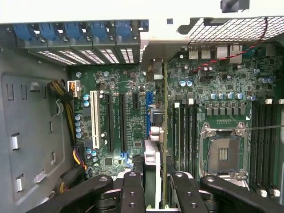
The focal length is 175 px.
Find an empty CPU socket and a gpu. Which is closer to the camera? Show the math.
Empty CPU socket: pixel (223, 153), depth ≈ 27.6 cm
Gpu: pixel (153, 166), depth ≈ 12.0 cm
Comparison: 12.0 < 27.6
Closer: gpu
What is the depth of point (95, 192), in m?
0.090
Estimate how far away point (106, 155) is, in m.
0.275
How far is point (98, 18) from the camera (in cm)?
11.2
